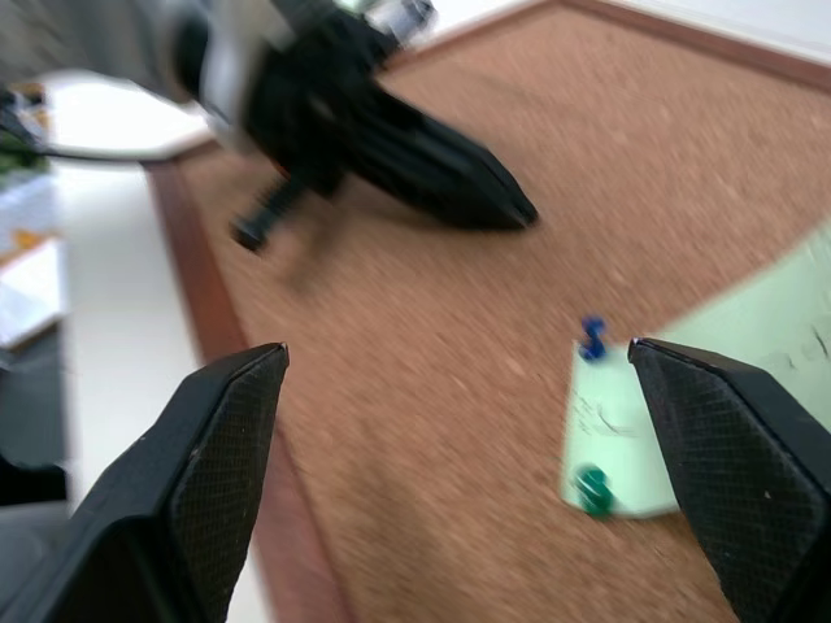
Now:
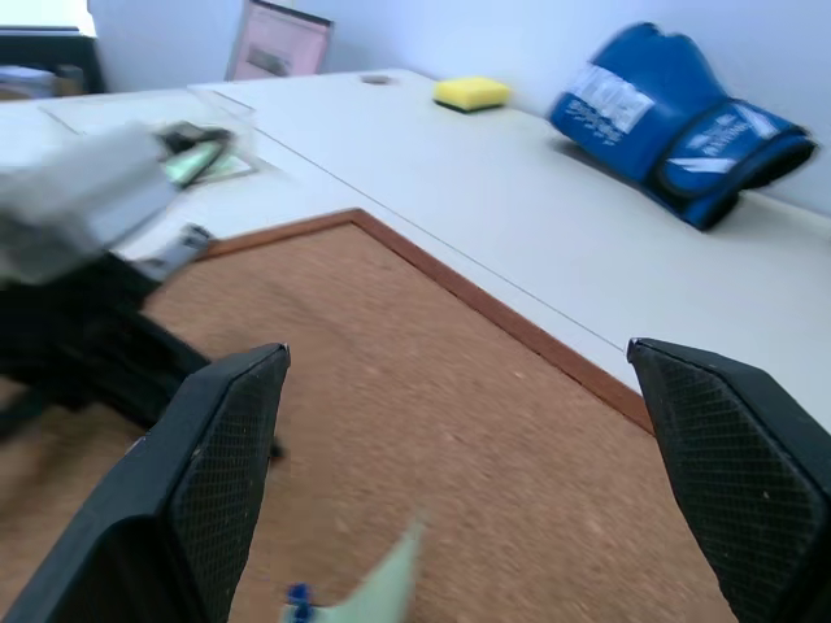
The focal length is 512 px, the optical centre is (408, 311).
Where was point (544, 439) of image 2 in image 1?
out of view
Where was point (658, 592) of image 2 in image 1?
out of view
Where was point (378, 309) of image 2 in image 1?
[611, 80]
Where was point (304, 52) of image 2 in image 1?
out of view
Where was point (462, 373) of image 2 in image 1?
[733, 127]
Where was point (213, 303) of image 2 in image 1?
[428, 100]
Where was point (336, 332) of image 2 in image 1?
[568, 108]
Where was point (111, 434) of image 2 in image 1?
[365, 215]
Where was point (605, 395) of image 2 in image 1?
out of view
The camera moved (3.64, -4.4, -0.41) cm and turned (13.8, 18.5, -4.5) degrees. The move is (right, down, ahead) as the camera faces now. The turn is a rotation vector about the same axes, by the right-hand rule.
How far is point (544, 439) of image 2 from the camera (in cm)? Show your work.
Same point in image 1: out of view, so can't triangulate
Estimated depth ≈ 23.0 cm
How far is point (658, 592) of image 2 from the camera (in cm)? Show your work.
Same point in image 1: out of view, so can't triangulate
Estimated depth ≈ 17.7 cm
